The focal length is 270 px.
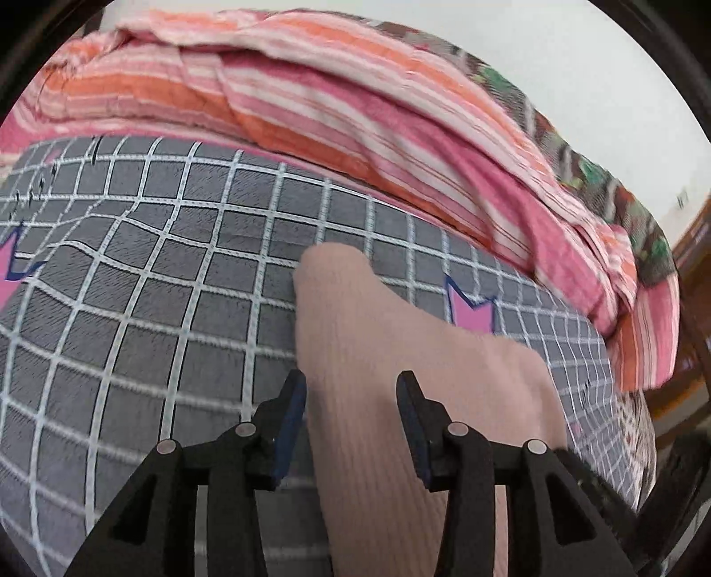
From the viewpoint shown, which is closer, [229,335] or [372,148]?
[229,335]

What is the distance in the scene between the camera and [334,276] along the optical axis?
165mm

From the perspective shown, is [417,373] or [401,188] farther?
[401,188]

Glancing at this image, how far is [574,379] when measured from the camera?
28.8cm

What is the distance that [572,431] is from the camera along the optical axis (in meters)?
0.225

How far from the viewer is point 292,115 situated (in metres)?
0.233

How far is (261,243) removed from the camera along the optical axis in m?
0.201

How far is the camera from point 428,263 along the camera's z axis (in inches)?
9.97

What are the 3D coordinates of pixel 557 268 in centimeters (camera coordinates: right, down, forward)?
(32.1, -6.3, 33.4)

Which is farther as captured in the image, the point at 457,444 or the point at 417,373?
the point at 417,373

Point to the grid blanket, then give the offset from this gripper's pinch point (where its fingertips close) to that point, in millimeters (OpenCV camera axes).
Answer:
[133, 275], offset (-150, -58, 13)

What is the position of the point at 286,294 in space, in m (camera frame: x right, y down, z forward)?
(-0.047, -0.010, 0.193)

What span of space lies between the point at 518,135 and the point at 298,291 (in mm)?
378

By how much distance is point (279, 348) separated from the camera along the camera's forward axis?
0.549 feet

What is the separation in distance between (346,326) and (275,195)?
0.137 m

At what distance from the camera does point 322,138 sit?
25.3 cm

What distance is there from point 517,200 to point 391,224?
18.5 cm

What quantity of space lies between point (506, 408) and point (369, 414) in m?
0.112

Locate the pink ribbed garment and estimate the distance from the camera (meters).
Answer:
(377, 364), 0.135 meters
